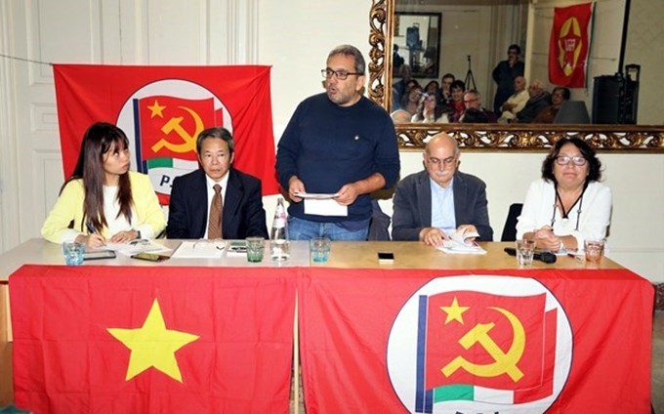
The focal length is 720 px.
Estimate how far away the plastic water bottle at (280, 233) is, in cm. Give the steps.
Endpoints: (278, 197), (280, 261)
Physical span ≈ 25.6 cm
Apparent span = √((280 − 278)² + (261 − 197)²) = 64 px
Distance from the camera = focal length × physical span / apparent span = 720 × 25.6 / 64 = 288.0 cm
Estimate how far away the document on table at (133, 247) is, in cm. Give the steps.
Endpoints: (94, 249), (167, 247)
Physical span ≈ 29.6 cm
Apparent span = √((167 − 94)² + (249 − 247)²) = 73 px
Distance from the camera = focal length × physical span / apparent span = 720 × 29.6 / 73 = 291.9 cm
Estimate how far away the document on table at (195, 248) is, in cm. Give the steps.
Endpoints: (174, 250), (225, 249)
Physical span ≈ 20.0 cm
Apparent span = √((225 − 174)² + (250 − 249)²) = 51 px
Distance from the camera = focal length × physical span / apparent span = 720 × 20.0 / 51 = 282.4 cm
